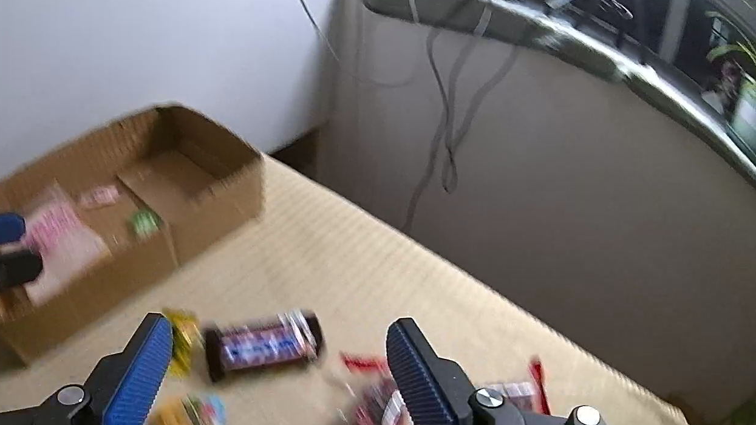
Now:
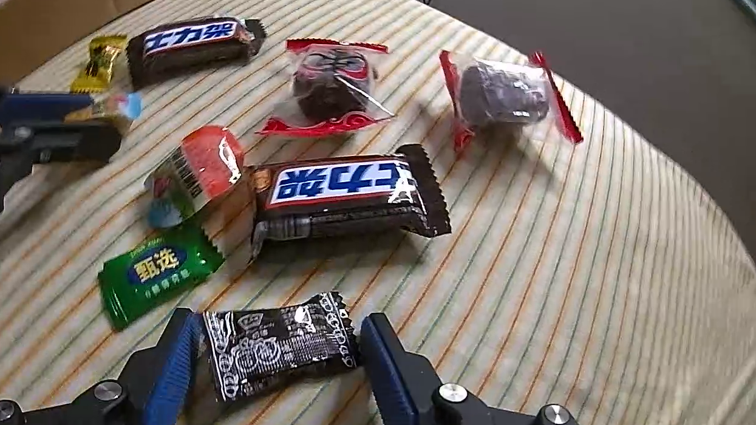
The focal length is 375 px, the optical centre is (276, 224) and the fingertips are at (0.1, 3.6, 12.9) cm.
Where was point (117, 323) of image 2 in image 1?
out of view
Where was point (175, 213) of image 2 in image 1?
out of view
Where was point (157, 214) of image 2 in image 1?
out of view
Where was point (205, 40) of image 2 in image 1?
[279, 361]
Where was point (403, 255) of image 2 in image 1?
out of view
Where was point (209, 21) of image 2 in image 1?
[278, 330]
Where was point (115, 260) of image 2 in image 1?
out of view
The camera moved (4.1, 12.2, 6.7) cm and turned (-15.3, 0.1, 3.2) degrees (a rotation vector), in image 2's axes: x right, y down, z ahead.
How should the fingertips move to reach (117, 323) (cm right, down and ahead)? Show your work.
In image 1: out of view, so can't triangulate
Depth ~ 12.3 cm
Right of the camera ~ -5.7 cm
Down from the camera ~ 3.6 cm
Offset = (right, down, depth) - fingertips = (-5.7, 3.6, 12.3) - (0.1, 3.6, 12.9) = (-5.8, 0.0, -0.6) cm
Is that point where the fingertips would close? no
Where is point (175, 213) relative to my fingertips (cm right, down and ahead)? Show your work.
In image 1: out of view, so can't triangulate
Depth ~ 13.2 cm
Right of the camera = (x - centre x) * depth / focal length = (175 - 276) * 13.2 / 375 = -3.6 cm
Down from the camera = (y - centre y) * depth / focal length = (213 - 224) * 13.2 / 375 = -0.4 cm
Offset = (right, down, depth) - fingertips = (-3.6, -0.4, 13.2) - (0.1, 3.6, 12.9) = (-3.7, -4.0, 0.3) cm
Is that point where the fingertips would close? no
